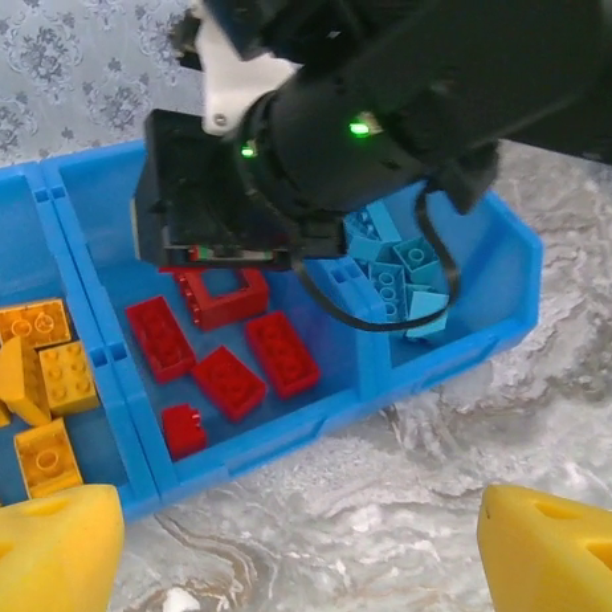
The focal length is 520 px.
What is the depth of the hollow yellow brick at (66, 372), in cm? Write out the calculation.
Actual size ~ 5.1 cm
Edges: (59, 345), (76, 412)
Size in the image = sqrt((76 - 59)**2 + (412 - 345)**2) = 69 px
Depth = focal length * actual size / size in the image = 520 * 5.1 / 69 = 38.4 cm
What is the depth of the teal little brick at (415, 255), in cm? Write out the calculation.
Actual size ~ 4.4 cm
Edges: (408, 240), (430, 284)
Size in the image = sqrt((430 - 408)**2 + (284 - 240)**2) = 49 px
Depth = focal length * actual size / size in the image = 520 * 4.4 / 49 = 46.7 cm
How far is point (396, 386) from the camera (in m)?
0.35
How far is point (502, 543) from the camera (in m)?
0.08
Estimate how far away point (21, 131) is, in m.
0.50
